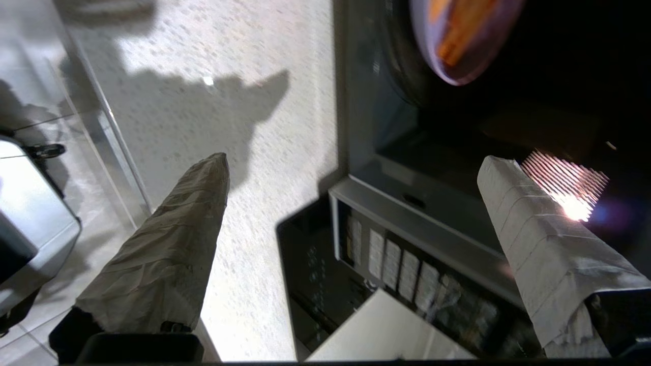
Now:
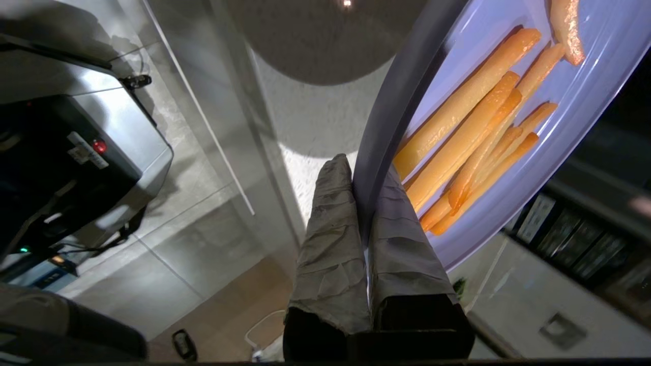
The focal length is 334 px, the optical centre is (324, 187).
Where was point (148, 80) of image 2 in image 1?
[61, 149]
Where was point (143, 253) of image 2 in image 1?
[30, 351]
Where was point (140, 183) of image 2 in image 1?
[33, 262]
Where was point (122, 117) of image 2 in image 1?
[20, 188]
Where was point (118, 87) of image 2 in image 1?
[18, 156]
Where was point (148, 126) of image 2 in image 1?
[53, 198]
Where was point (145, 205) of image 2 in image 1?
[37, 289]
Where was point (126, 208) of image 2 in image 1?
[9, 293]
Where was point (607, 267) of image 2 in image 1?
[488, 332]
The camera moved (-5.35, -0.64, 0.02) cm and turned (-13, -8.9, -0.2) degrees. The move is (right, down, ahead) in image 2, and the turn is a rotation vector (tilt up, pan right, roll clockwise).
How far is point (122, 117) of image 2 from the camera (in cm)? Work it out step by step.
Match in image 1: (20, 188)
Lens distortion: small
Corrected for the turn = (20, 188) rotated by (13, 8.9, 0.2) degrees = (98, 114)
Shift in x = 98 - 122 = -24 px
Pixels from centre = 98 - 324 = -226 px
Depth = (focal length * move right - pixels from centre * move ahead) / shift = (334 * (-5.35) - (-226) * 0.02) / (-24) = (-1786.9 - (-4.52)) / (-24) = -1782.38 / (-24) = 74.3 cm
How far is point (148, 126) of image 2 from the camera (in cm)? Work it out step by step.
Match in image 1: (53, 198)
Lens distortion: small
Corrected for the turn = (53, 198) rotated by (13, 8.9, 0.2) degrees = (126, 123)
Shift in x = 126 - 148 = -22 px
Pixels from centre = 126 - 324 = -198 px
Depth = (focal length * move right - pixels from centre * move ahead) / shift = (334 * (-5.35) - (-198) * 0.02) / (-22) = (-1786.9 - (-3.96)) / (-22) = -1782.94 / (-22) = 81.0 cm
